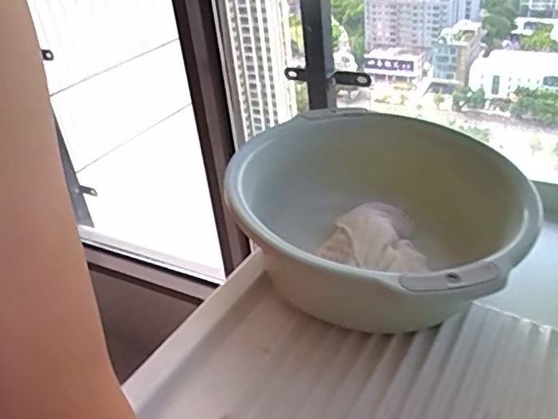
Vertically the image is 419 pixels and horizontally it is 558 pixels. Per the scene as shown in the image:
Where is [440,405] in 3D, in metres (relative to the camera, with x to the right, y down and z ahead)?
(0.144, 0.176, 0.504)

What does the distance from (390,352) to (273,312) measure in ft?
0.405

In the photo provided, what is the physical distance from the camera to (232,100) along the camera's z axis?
1053 mm

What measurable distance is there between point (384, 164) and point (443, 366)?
0.947 feet

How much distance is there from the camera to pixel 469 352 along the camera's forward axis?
0.552 metres

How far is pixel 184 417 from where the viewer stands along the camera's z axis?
0.501 m

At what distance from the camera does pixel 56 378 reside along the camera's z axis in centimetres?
25.3

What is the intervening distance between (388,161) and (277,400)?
1.165ft

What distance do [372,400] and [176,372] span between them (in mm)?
185

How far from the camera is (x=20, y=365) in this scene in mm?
244

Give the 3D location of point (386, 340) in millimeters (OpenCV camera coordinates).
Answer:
(106, 129, 554)

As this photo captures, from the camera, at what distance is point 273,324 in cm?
57.1

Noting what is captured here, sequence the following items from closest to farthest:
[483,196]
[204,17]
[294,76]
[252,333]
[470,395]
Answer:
1. [470,395]
2. [252,333]
3. [483,196]
4. [204,17]
5. [294,76]

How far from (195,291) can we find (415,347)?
0.865 meters

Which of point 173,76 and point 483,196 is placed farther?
point 173,76

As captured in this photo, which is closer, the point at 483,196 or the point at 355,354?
the point at 355,354

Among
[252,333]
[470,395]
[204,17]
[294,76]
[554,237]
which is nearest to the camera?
[470,395]

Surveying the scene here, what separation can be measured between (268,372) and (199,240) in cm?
82.8

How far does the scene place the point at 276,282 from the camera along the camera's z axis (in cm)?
59.6

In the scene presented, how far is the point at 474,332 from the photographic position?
22.41 inches

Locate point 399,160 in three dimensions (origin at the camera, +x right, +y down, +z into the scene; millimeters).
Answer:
(156, -63, 721)

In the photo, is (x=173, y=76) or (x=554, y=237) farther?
(x=173, y=76)

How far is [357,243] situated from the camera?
1.961ft
